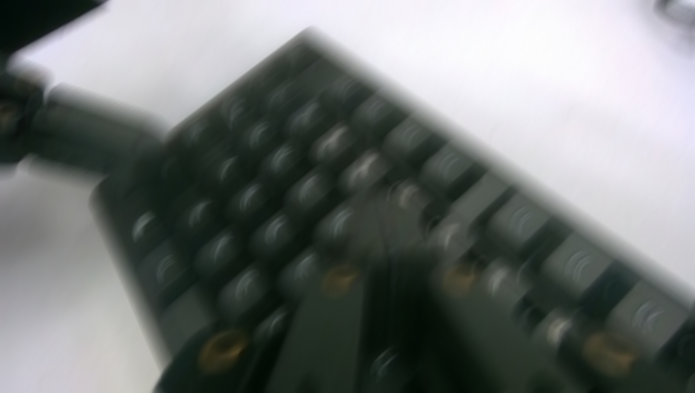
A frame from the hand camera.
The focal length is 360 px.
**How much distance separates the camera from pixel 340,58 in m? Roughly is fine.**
0.16

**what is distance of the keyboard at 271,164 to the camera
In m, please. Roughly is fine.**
0.14

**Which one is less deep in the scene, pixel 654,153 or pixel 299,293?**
pixel 299,293

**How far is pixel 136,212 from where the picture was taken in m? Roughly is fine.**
0.14

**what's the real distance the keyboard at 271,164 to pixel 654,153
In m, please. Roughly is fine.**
0.15

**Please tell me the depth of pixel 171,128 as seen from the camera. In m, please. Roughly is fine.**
0.19

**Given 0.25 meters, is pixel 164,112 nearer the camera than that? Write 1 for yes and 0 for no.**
1

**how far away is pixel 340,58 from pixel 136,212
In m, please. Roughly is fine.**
0.11

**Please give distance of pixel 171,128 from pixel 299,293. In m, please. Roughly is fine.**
0.13

